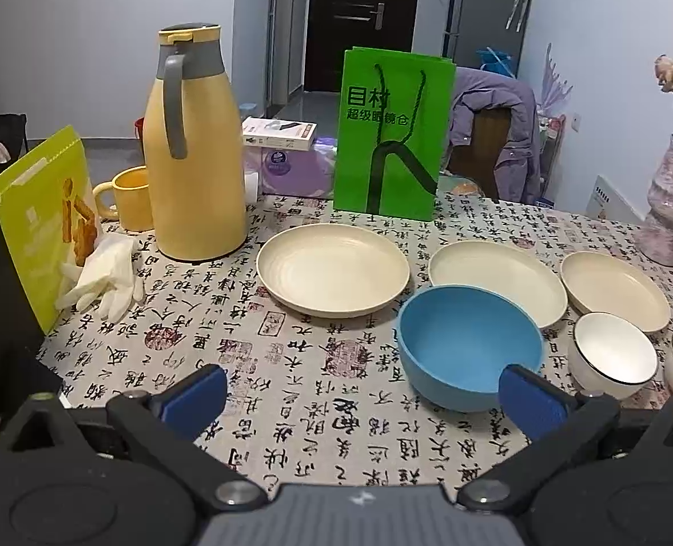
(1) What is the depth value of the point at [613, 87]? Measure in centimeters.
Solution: 143.6 cm
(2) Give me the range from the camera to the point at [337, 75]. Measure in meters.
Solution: 4.733 m
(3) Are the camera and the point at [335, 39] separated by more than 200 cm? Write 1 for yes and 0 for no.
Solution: 1
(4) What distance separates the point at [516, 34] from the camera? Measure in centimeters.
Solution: 263.4 cm
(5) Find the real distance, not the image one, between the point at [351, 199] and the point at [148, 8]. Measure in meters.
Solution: 2.748 m
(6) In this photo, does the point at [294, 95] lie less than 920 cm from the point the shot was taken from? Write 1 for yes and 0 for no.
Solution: 1
